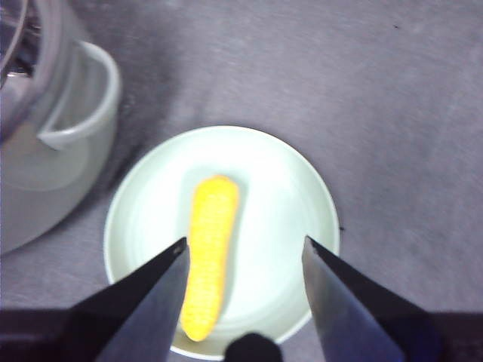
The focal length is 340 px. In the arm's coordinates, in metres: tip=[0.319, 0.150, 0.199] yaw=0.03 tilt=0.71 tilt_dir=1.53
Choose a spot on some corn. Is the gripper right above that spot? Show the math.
Corn: at (215, 200)
Spot straight below the gripper: (231, 276)
Gap right in the image ≈ -0.017 m
Gap up in the image ≈ 0.061 m
Image right, in the arm's axes = (cos(yaw), sin(yaw)) = (cos(0.03), sin(0.03)) = (1.000, 0.030)
Image up, in the arm's axes = (-sin(yaw), cos(yaw)) = (-0.030, 1.000)
Move = gap right × image right + gap up × image up = -0.017 × (1.000, 0.030) + 0.061 × (-0.030, 1.000) = (-0.019, 0.060) m
Goal = tip + move = (0.319, 0.150) + (-0.019, 0.060) = (0.300, 0.210) m
Length of the move = √((-0.019)² + 0.060²) = 0.063 m
Lined up (within 0.02 m)? 0.063 ≥ 0.02, so no
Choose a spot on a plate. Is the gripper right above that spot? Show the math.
Plate: at (285, 207)
Spot straight below the gripper: (231, 276)
Gap right in the image ≈ 0.050 m
Gap up in the image ≈ 0.066 m
Image right, in the arm's axes = (cos(yaw), sin(yaw)) = (cos(0.03), sin(0.03)) = (1.000, 0.030)
Image up, in the arm's axes = (-sin(yaw), cos(yaw)) = (-0.030, 1.000)
Move = gap right × image right + gap up × image up = 0.050 × (1.000, 0.030) + 0.066 × (-0.030, 1.000) = (0.048, 0.068) m
Goal = tip + move = (0.319, 0.150) + (0.048, 0.068) = (0.367, 0.218) m
Length of the move = √(0.048² + 0.068²) = 0.083 m
Lined up (within 0.02 m)? 0.083 ≥ 0.02, so no
